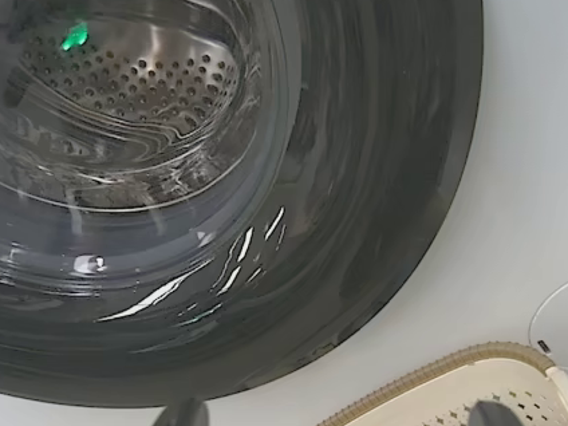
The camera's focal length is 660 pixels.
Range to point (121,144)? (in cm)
Around 44.9 centimeters

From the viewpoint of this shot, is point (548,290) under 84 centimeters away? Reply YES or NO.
YES

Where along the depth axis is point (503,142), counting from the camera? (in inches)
Around 14.9 inches

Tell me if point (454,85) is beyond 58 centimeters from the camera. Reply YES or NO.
NO

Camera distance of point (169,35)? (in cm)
Around 40.5 centimeters

